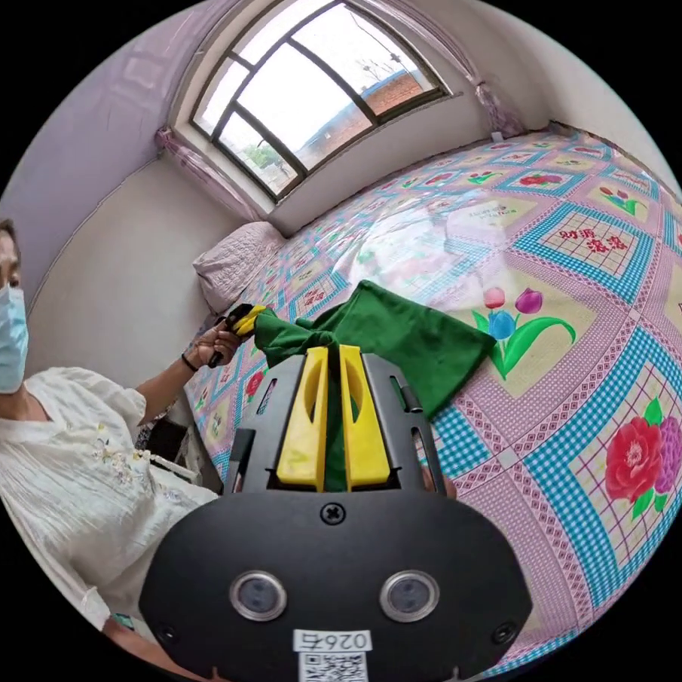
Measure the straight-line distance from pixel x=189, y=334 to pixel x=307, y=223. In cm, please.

~208 cm

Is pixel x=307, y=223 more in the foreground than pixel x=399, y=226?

nope

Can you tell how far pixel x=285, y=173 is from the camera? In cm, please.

~212 cm

